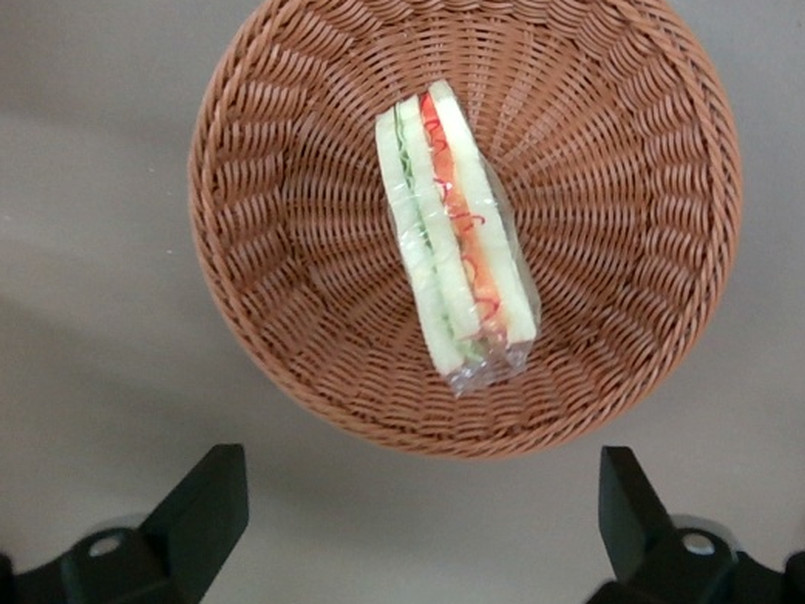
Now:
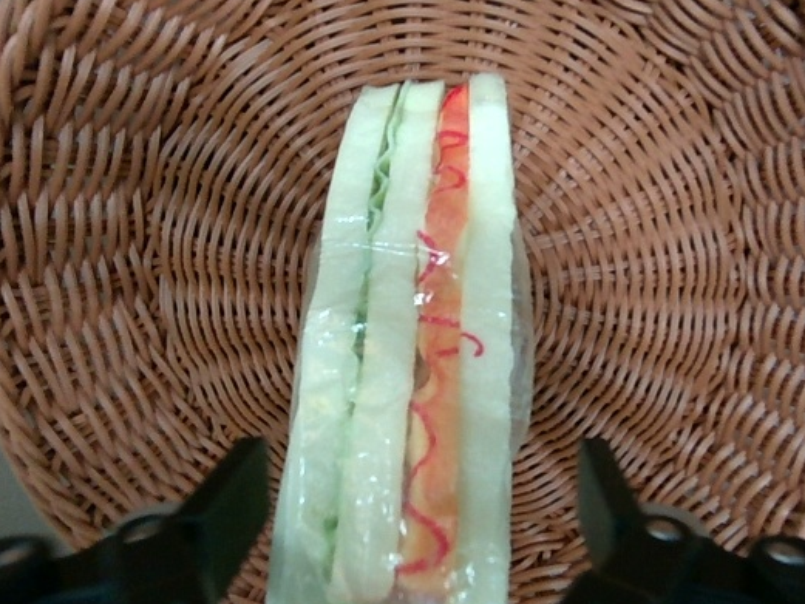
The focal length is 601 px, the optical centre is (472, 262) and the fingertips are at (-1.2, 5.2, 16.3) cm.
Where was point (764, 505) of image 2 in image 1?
[661, 319]
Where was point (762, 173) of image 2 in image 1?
[647, 122]
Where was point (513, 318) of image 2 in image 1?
[494, 200]
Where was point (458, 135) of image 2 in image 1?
[434, 121]
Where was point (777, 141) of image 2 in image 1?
[652, 103]
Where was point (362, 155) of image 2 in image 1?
[390, 153]
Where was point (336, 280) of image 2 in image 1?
[403, 217]
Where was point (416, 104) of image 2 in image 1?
[407, 114]
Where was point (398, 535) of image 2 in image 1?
[476, 310]
